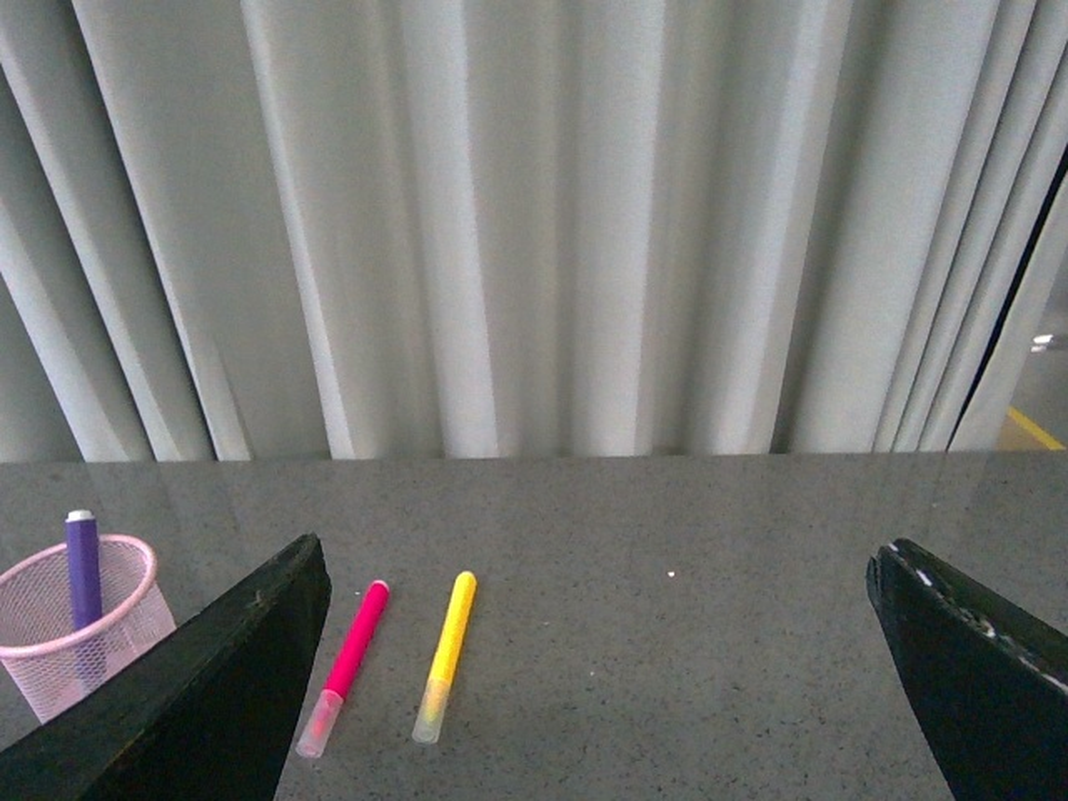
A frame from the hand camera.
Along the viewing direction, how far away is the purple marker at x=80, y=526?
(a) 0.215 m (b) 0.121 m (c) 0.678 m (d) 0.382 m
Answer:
(d)
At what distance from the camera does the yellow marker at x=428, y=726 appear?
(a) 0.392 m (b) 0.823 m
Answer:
(a)
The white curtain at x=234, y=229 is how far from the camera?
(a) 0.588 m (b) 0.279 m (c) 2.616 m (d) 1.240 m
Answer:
(a)
